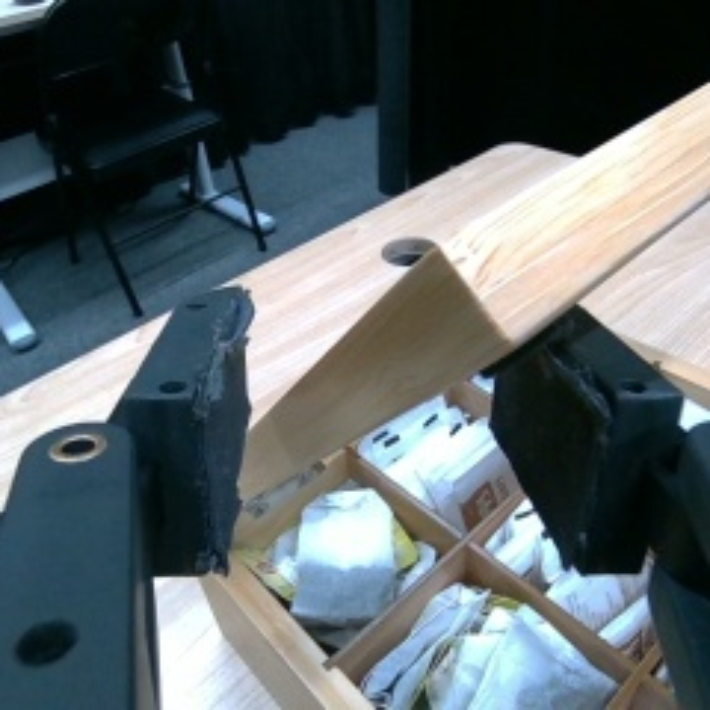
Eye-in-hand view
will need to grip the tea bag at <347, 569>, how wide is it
3.8 cm.
